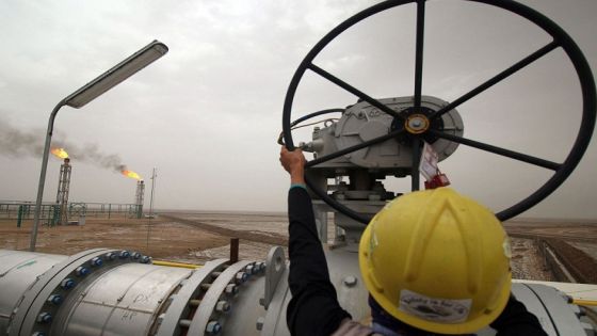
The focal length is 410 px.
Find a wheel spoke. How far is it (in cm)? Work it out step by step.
Location: (498, 150)
Edges: (429, 131), (559, 168)
Apparent span = sqrt((559 - 429)^2 + (168 - 131)^2) = 135 px
Real span ≈ 42.2 cm
Distance from the camera = focal length * real span / apparent span = 410 * 42.2 / 135 = 128.2 cm
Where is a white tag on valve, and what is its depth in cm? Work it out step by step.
Location: (429, 162)
Edges: (428, 143), (430, 179)
Apparent span = sqrt((430 - 428)^2 + (179 - 143)^2) = 36 px
Real span ≈ 10.2 cm
Distance from the camera = focal length * real span / apparent span = 410 * 10.2 / 36 = 116.2 cm
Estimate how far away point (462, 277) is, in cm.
76.4
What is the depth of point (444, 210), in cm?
80.0
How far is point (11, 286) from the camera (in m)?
1.579
